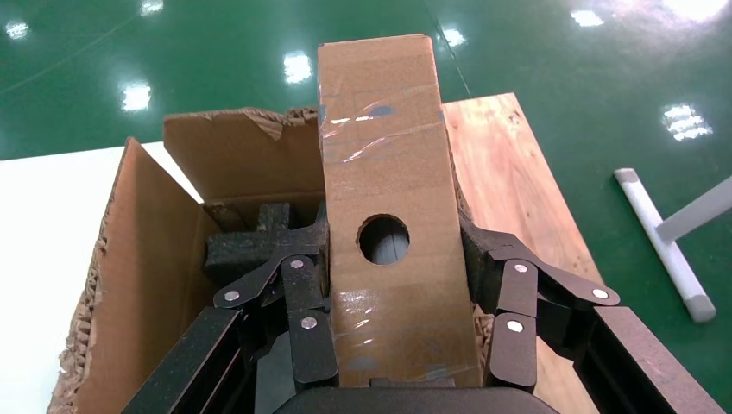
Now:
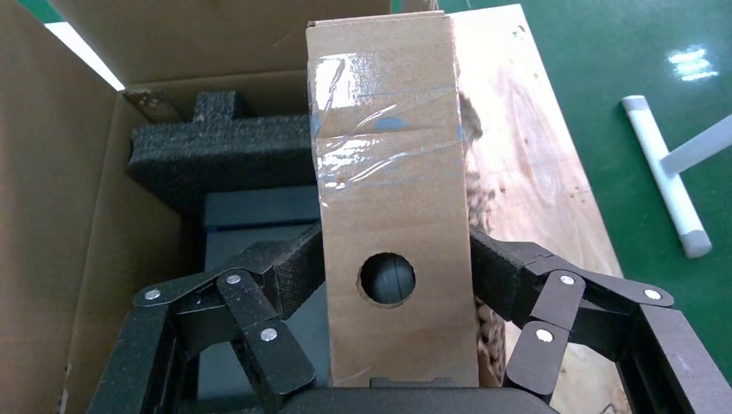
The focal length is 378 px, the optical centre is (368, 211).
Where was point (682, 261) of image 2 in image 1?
[690, 326]
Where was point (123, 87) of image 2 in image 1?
[202, 201]
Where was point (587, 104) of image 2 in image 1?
[582, 177]
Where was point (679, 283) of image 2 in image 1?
[689, 346]
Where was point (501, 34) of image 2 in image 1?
[499, 118]
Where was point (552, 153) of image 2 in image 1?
[553, 225]
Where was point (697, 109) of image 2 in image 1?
[685, 180]
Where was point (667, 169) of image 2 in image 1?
[664, 236]
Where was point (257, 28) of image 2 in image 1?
[313, 165]
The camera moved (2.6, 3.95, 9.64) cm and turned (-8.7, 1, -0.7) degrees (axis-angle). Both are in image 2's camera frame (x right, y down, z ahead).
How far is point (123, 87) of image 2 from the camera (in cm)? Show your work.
In image 1: (202, 201)
Lens distortion: small
Without the rotation = (202, 201) rotated by (8.7, -1, 0.7) degrees = (192, 140)
Shift in x = 192 - 123 = 69 px
Pixels from centre = 192 - 368 = -176 px
Depth = (focal length · move right - pixels from centre · move ahead) / shift = (378 · 2.6 - (-176) · 9.64) / 69 = (982.8 - (-1696.64)) / 69 = 2679.44 / 69 = 38.8 cm
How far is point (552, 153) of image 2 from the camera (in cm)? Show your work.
In image 1: (553, 225)
Lens distortion: small
Without the rotation = (553, 225) rotated by (8.7, -1, 0.7) degrees = (546, 170)
Shift in y = 170 - 153 = 17 px
Pixels from centre = 170 - 211 = -41 px
Depth = (focal length · move down - pixels from centre · move ahead) / shift = (378 · 3.95 - (-41) · 9.64) / 17 = (1493.1 - (-395.24)) / 17 = 1888.34 / 17 = 111.1 cm
